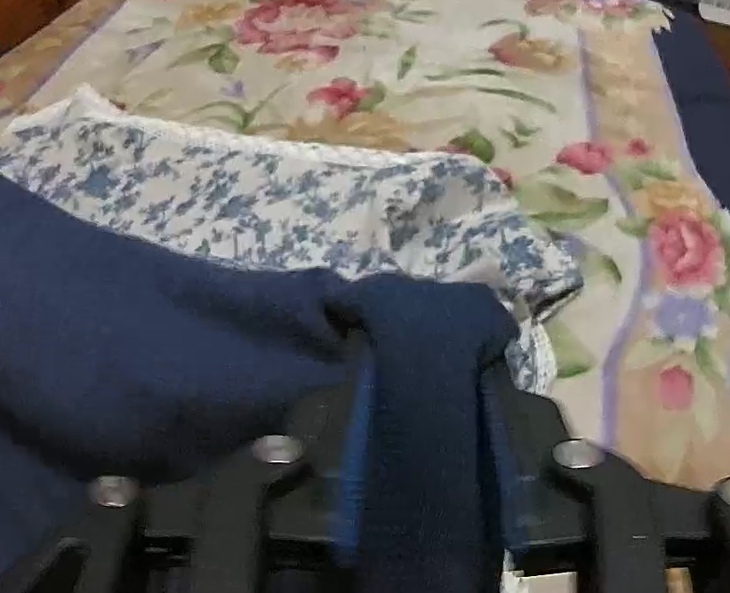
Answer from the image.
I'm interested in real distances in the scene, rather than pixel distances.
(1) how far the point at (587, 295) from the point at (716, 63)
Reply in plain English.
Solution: Approximately 70 cm.
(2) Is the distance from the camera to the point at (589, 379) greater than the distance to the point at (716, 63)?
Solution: No.
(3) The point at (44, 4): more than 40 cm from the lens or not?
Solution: Yes.
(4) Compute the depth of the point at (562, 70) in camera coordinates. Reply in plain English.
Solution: Somewhere near 83 cm.
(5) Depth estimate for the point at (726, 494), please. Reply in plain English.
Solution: Its depth is about 6 cm.
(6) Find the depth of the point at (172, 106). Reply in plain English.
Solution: I'd say 80 cm.
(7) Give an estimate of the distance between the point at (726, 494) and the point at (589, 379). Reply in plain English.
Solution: It's about 46 cm.
